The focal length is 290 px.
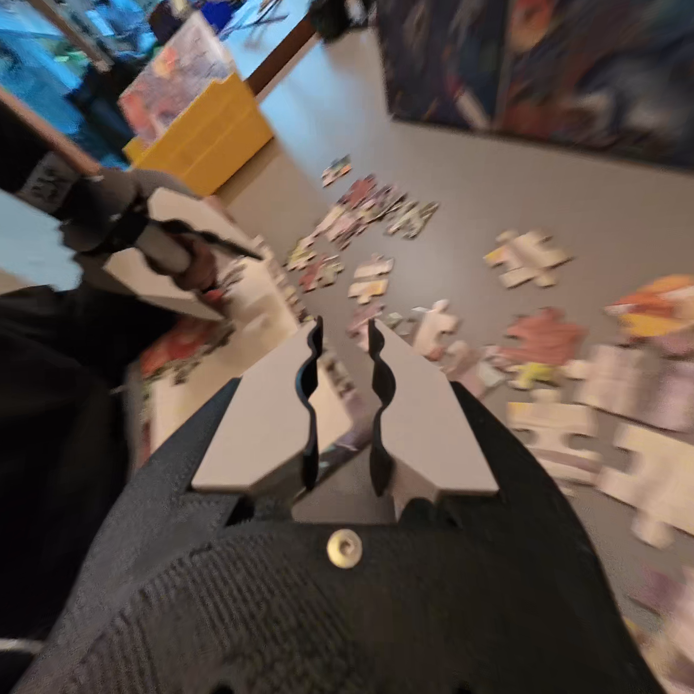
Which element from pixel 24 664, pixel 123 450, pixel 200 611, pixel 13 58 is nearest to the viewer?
pixel 200 611

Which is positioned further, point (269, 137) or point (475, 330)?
point (269, 137)

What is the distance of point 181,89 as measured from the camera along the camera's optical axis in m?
0.53

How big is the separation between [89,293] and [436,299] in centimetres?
39.2

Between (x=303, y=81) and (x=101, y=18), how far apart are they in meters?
6.13

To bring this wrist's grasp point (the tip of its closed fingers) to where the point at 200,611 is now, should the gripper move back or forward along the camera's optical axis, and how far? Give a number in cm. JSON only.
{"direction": "back", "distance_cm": 11.0}

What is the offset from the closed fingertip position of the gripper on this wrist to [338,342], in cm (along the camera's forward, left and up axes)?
(7.1, 0.7, -1.1)

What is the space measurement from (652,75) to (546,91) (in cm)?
5.5

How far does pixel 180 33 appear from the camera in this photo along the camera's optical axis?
0.54 meters

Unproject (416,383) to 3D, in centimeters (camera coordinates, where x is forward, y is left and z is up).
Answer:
(9.2, -2.2, -1.2)

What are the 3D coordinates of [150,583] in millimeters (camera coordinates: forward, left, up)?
(46, 31, -37)

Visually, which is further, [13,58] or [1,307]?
[13,58]

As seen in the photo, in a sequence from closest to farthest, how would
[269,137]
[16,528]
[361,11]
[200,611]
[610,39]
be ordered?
1. [200,611]
2. [610,39]
3. [16,528]
4. [269,137]
5. [361,11]

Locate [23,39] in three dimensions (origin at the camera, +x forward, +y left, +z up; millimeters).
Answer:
(3863, 4290, 4074)

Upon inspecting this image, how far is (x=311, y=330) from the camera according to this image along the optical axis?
0.393 ft

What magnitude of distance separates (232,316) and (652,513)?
1.076 feet

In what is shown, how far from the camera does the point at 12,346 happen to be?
0.29m

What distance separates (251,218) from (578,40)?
0.35 meters

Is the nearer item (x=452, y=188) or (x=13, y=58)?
(x=452, y=188)

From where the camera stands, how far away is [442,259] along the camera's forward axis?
208 mm

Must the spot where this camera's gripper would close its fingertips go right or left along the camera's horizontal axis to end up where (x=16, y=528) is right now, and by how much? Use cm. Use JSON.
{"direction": "left", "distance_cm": 25.7}

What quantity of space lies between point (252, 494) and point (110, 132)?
3081 mm

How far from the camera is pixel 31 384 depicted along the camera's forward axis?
0.28 m

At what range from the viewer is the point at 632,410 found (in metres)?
0.12

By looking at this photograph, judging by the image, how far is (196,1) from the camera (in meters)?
2.21

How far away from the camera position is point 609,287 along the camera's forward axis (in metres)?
0.15

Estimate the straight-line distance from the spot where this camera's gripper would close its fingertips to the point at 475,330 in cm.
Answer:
8.0
